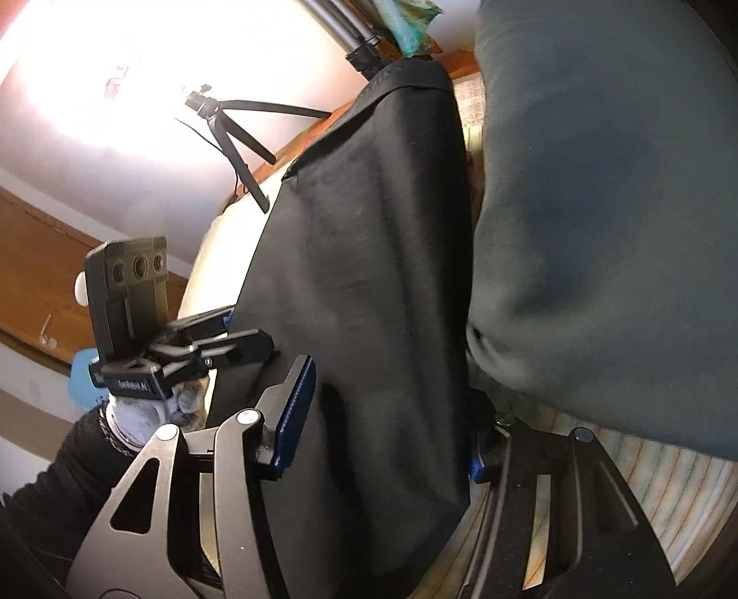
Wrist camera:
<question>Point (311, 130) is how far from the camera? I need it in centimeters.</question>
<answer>Depth: 35.0 cm.</answer>
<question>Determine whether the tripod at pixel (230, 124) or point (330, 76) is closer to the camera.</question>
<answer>I'd say point (330, 76).</answer>
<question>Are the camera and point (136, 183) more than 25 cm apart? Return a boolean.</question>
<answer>True</answer>
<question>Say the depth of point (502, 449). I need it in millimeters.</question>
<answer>63 mm.</answer>
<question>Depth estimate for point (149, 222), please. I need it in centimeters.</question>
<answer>Roughly 82.3 cm.</answer>
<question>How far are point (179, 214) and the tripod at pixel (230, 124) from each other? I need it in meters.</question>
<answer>roughly 0.570 m</answer>
